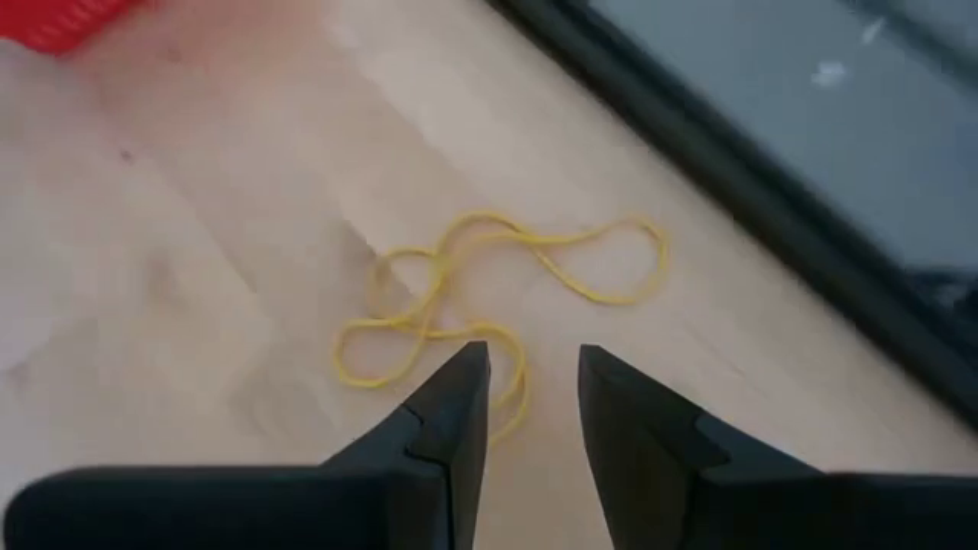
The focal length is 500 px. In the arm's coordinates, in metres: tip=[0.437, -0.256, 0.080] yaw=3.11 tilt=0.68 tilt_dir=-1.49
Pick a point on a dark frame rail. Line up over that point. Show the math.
Dark frame rail: pixel (795, 214)
Where the gripper would land: (538, 391)
Error right in the image ≈ 0.095 m
Error up in the image ≈ 0.062 m
Image right, in the arm's axes = (cos(yaw), sin(yaw)) = (cos(3.11), sin(3.11)) = (-1.000, 0.032)
Image up, in the arm's axes = (-sin(yaw), cos(yaw)) = (-0.032, -1.000)
Move = error right × image right + error up × image up = 0.095 × (-1.000, 0.032) + 0.062 × (-0.032, -1.000) = (-0.097, -0.059) m
Target = tip + move = (0.437, -0.256) + (-0.097, -0.059) = (0.340, -0.315) m
Distance to move = √((-0.097)² + (-0.059)²) = 0.114 m
Lined up already (within 0.02 m)? 0.114 ≥ 0.02, so no
